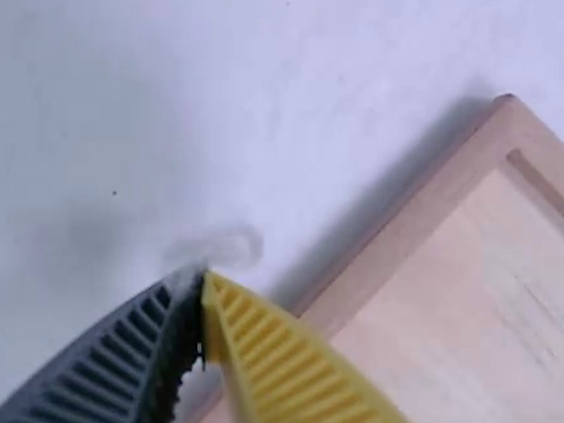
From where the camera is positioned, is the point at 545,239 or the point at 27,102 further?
the point at 545,239

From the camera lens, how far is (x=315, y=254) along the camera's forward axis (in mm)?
148

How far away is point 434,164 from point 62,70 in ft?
0.314

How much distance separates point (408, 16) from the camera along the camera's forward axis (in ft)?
0.492

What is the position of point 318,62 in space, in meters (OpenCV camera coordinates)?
(0.009, -0.038, 0.147)

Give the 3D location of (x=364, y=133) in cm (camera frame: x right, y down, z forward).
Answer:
(2.1, -2.0, 14.9)

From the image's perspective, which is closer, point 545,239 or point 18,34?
point 18,34

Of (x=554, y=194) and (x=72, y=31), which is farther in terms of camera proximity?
(x=554, y=194)

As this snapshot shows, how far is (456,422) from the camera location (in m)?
0.156

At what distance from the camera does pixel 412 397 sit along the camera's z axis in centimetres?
15.4

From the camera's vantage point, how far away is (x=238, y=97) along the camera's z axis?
144 mm

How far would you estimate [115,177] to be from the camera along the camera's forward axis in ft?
0.457

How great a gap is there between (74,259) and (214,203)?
37mm

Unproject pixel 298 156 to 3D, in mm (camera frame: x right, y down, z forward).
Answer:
(4, -14, 147)

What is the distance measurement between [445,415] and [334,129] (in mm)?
78

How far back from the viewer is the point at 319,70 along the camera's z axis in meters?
0.147

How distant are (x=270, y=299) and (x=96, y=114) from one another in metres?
0.063

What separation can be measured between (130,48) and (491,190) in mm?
98

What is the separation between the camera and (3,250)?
13.6 cm

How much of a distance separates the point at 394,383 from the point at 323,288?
30 mm

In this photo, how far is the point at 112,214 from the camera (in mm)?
140
